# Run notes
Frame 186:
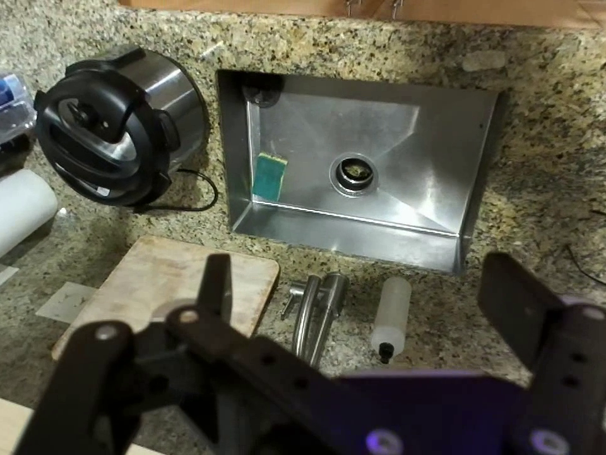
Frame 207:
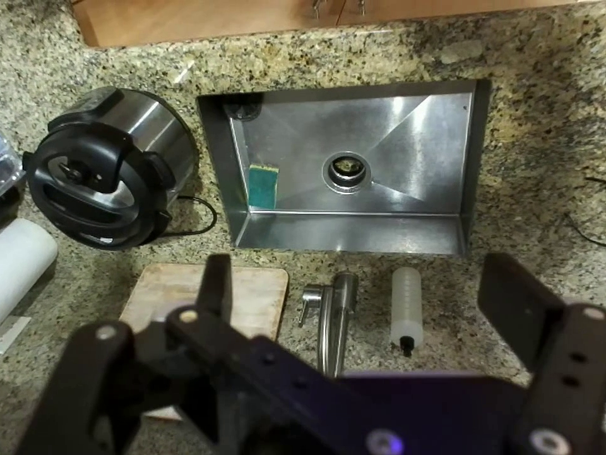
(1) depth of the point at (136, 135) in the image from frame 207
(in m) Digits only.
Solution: 0.748
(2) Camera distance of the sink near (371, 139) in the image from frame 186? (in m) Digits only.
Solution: 1.037
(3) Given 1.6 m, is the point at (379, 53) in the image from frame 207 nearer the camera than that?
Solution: yes
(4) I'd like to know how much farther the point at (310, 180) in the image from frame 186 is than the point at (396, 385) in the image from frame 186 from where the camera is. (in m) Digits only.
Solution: 1.037
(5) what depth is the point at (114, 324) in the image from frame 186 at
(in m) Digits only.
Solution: 0.106
